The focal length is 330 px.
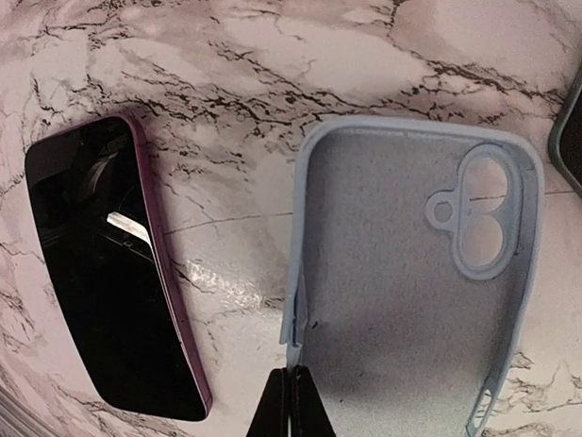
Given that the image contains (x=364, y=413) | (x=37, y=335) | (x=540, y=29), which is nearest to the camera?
(x=540, y=29)

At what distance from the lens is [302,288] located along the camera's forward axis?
0.120 meters

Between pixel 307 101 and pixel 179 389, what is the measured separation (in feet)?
0.447

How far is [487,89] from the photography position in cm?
10.0

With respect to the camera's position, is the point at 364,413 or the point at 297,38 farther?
the point at 364,413

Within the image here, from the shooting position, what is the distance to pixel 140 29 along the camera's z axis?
0.109 metres

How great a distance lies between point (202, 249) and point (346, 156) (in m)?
0.065

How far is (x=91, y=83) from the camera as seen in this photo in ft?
0.378

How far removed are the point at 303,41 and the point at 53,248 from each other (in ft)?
0.460

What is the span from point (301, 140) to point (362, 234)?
40mm

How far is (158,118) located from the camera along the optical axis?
4.55 inches

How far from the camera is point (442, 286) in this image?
114mm

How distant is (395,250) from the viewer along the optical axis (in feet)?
0.373

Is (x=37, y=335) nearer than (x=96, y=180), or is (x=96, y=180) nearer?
(x=96, y=180)

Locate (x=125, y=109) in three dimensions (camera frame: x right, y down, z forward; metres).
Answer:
(-0.067, -0.044, 0.116)

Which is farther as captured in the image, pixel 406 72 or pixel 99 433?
pixel 99 433

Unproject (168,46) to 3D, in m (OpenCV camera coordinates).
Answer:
(-0.048, -0.067, 0.109)

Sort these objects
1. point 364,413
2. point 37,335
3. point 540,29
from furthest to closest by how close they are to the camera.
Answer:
point 37,335
point 364,413
point 540,29

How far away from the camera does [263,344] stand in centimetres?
13.0

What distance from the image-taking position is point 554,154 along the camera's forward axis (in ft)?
0.321

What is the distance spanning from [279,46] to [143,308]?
0.116 meters

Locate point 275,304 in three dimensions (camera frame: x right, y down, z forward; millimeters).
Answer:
(-6, 34, 125)

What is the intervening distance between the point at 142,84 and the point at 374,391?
6.34 inches
